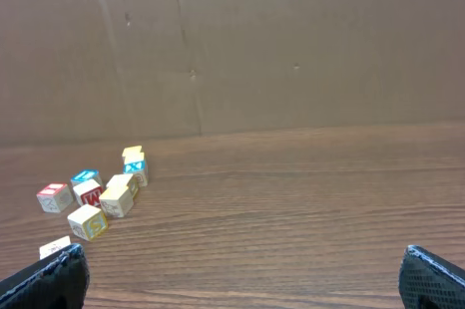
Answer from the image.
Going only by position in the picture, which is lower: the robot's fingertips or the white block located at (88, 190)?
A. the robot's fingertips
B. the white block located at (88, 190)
A
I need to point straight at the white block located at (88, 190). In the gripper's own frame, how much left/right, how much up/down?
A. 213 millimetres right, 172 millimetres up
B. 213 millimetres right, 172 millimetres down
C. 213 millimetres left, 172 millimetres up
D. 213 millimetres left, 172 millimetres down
D
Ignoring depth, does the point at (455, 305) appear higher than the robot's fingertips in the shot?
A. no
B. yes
A
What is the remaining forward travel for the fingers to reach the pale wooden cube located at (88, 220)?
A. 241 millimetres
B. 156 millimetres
A
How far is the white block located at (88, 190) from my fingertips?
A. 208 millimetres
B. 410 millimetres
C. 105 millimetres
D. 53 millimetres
B
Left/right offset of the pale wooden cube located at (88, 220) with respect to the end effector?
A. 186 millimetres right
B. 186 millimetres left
B
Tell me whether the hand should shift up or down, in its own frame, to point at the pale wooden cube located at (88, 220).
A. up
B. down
B
